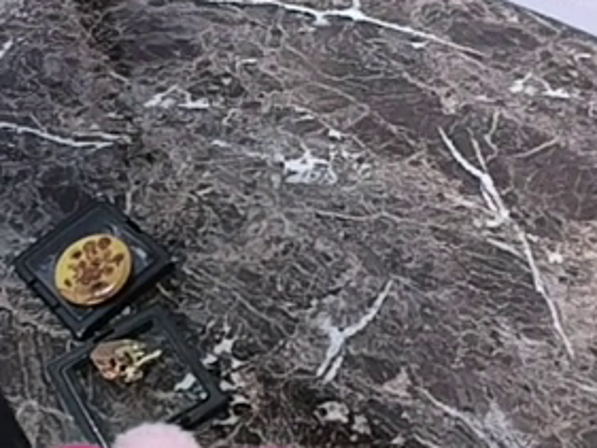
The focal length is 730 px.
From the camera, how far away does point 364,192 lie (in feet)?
1.426

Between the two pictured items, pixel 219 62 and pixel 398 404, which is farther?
pixel 219 62

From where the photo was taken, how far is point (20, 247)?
41.2cm

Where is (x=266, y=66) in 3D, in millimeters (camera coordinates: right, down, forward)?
(-20, -110, 506)

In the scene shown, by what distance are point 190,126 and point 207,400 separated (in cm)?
19.6

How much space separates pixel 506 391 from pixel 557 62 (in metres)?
0.268

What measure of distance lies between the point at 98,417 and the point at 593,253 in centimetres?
29.2

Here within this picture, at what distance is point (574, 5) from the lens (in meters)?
0.532

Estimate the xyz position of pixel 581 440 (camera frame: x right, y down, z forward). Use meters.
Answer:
(0.146, 0.103, 0.339)

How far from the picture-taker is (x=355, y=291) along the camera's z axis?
39.2 centimetres

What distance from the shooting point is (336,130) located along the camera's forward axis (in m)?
0.466

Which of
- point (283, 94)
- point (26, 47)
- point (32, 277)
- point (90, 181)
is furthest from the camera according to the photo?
point (26, 47)

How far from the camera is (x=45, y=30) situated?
54.6 centimetres

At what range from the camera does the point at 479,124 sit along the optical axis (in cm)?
47.0

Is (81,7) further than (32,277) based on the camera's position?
Yes

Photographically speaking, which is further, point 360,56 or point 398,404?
point 360,56

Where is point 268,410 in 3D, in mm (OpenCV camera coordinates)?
(-13, 91, 349)

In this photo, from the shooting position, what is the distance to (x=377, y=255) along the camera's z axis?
40.6 centimetres

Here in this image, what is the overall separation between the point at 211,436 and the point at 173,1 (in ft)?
1.189

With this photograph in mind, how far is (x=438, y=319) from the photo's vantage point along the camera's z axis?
1.251 feet

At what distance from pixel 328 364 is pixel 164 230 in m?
0.127

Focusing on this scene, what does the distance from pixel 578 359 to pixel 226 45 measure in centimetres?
32.1

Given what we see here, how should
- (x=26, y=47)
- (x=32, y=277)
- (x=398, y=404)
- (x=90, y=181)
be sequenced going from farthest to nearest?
(x=26, y=47)
(x=90, y=181)
(x=32, y=277)
(x=398, y=404)
